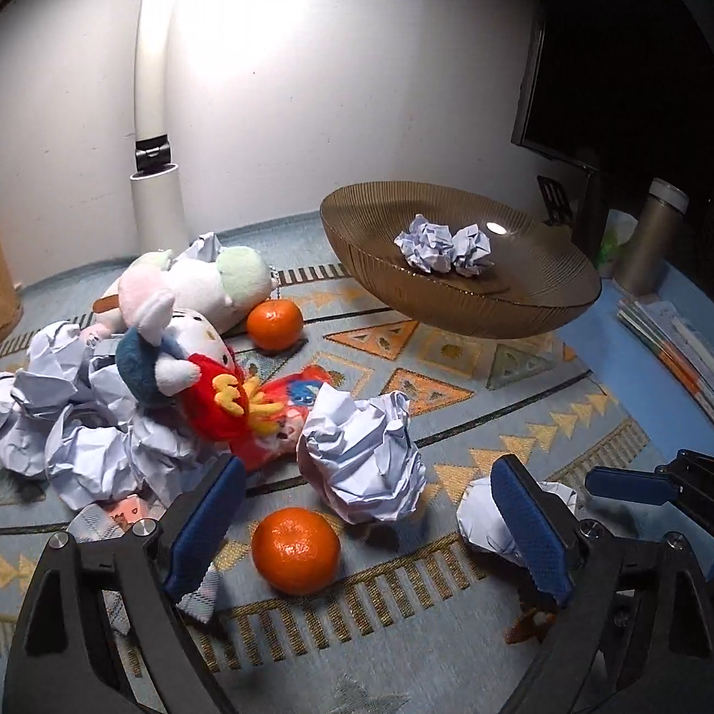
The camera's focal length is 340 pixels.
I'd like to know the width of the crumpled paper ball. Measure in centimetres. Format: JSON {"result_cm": 5.7}
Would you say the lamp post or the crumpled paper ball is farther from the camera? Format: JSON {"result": "lamp post"}
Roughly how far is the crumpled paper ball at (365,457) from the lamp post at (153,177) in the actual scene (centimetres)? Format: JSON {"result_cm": 26.8}
